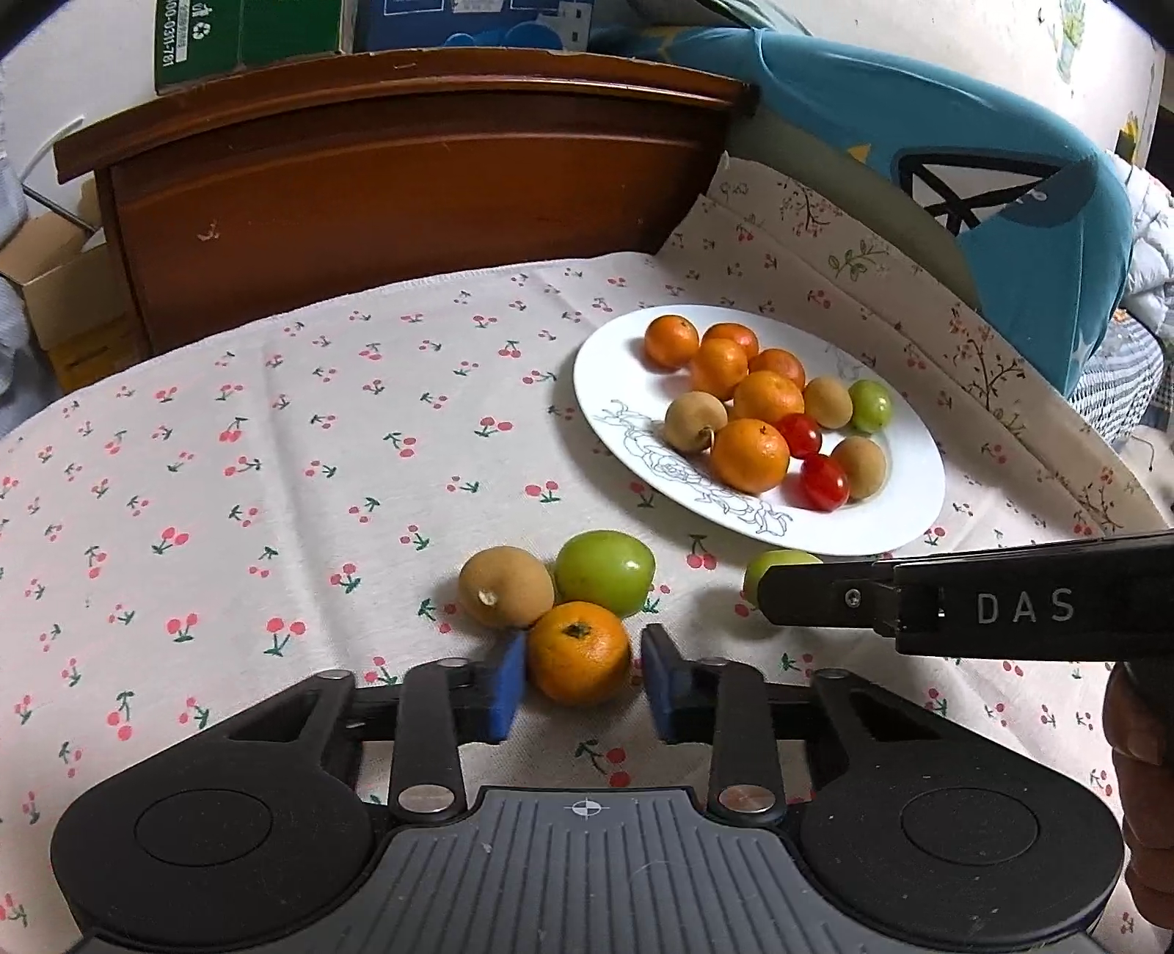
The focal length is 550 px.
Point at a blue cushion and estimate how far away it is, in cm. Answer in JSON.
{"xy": [954, 147], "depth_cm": 22.0}
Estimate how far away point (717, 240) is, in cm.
38.5
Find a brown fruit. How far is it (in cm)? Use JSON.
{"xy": [505, 588], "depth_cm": 16.6}
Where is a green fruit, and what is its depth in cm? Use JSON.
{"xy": [606, 573], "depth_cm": 17.2}
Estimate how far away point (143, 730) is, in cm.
12.5
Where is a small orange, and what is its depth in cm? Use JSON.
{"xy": [580, 654], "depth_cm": 14.9}
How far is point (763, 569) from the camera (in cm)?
17.6
